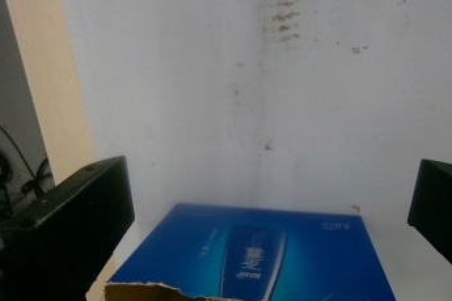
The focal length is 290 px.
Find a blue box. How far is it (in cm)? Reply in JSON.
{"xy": [270, 261], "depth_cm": 27.6}
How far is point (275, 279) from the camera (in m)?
0.253
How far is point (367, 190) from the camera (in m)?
0.349
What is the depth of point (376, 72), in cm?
30.5
